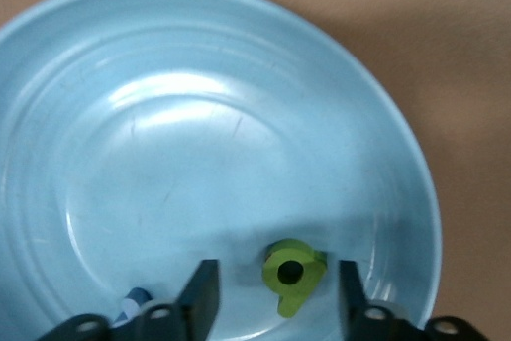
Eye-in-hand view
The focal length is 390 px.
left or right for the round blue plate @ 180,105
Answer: Left
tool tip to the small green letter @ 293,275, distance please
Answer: 1.1cm
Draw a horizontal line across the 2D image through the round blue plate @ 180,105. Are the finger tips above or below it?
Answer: Below
